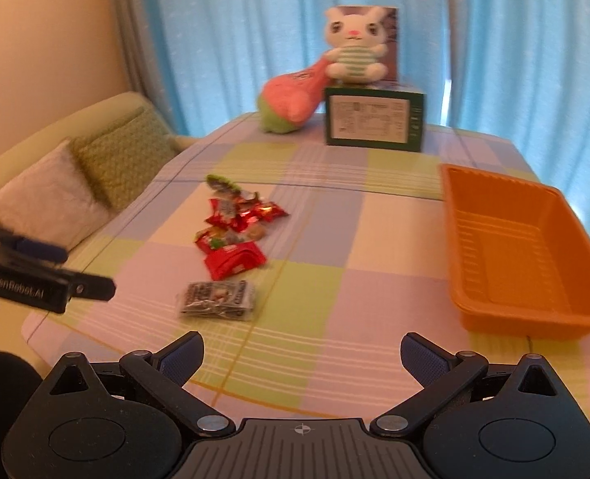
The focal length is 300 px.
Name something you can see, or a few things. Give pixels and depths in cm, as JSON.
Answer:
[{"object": "white rabbit plush", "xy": [354, 44], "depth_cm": 52.0}, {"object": "empty orange tray", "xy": [524, 249], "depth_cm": 34.7}]

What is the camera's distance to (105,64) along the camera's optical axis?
4.015ft

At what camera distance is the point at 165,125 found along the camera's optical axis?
1.387m

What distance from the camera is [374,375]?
24.6 cm

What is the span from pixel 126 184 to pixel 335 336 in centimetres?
115.8

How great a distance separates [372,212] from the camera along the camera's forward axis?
0.435m

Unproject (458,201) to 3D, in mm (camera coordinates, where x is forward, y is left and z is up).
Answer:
(415, -245, 61)

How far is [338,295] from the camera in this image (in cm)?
32.4

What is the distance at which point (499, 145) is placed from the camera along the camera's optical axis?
0.636m

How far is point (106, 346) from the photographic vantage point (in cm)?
28.9

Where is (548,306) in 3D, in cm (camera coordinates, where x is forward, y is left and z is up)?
(26.9, -30.3, -7.3)

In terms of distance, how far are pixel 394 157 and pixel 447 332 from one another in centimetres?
39.4

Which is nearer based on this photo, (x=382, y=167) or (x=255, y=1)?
(x=382, y=167)

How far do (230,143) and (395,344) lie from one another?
1.942 feet

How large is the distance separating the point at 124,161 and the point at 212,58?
0.569 m

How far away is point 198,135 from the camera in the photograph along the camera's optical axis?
4.721ft

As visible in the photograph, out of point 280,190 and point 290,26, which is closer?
point 280,190

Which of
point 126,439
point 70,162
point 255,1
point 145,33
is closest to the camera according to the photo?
point 126,439
